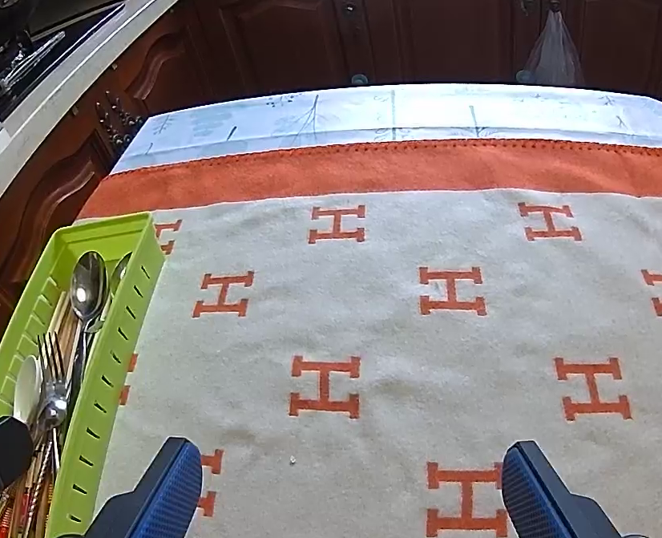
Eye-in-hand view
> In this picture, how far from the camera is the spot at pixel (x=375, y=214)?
411 millimetres
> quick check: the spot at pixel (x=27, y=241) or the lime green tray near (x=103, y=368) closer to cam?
The lime green tray near (x=103, y=368)
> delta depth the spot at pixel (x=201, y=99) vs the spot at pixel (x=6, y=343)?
662 millimetres
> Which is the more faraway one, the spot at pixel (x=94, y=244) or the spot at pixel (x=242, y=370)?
The spot at pixel (x=94, y=244)
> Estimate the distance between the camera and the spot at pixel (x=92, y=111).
664 millimetres
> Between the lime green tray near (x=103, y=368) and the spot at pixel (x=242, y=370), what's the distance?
102 millimetres
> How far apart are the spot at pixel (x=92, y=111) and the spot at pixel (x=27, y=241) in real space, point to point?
234 millimetres
